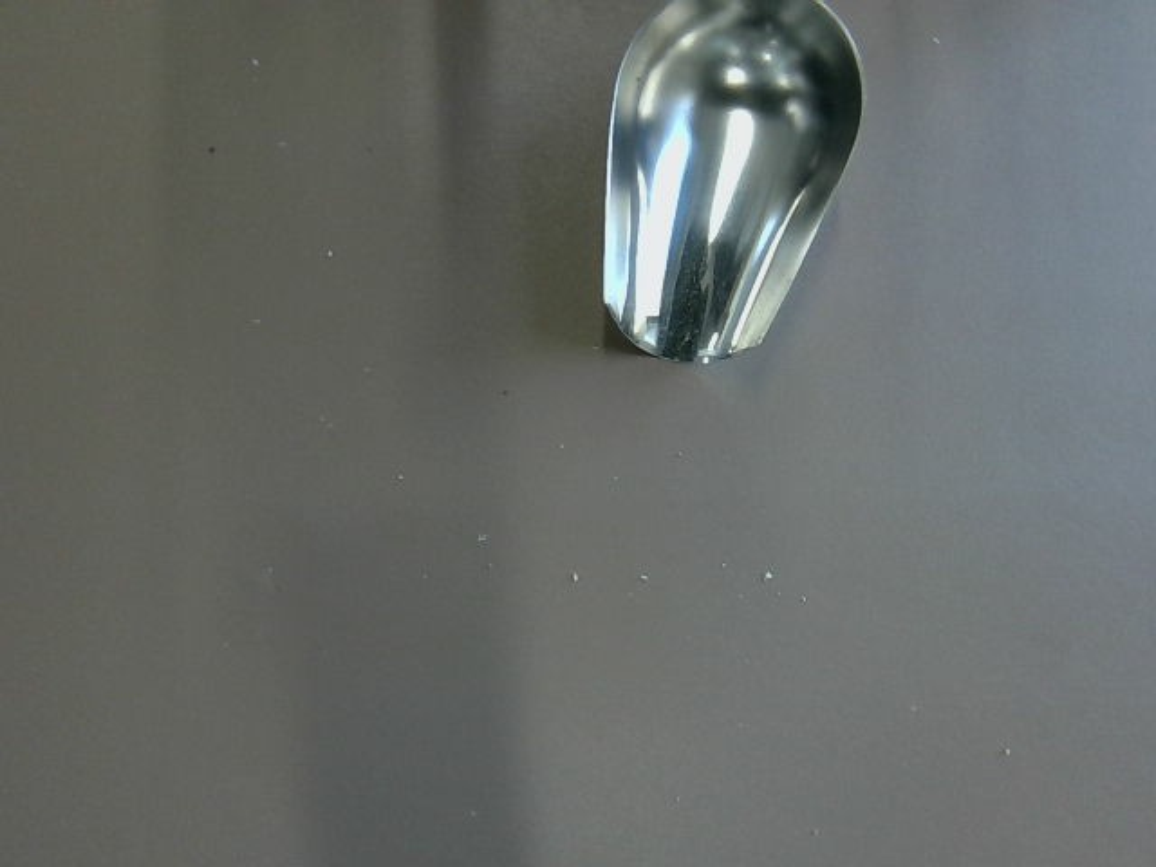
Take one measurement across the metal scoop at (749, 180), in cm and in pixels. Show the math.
Actual size ≈ 9.1 cm
Opposite edges: (610, 172), (835, 185)
Size in the image = √((835 − 610)² + (185 − 172)²) = 225 px
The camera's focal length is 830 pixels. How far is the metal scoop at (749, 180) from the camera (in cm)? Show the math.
Distance = focal length × actual size ÷ size in the image = 830 × 9.1 ÷ 225 = 33.6 cm
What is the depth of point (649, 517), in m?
0.35
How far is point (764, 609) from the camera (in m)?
0.35
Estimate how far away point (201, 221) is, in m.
0.36
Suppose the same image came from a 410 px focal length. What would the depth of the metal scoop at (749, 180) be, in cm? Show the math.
Distance = focal length × actual size ÷ size in the image = 410 × 9.1 ÷ 225 = 16.6 cm
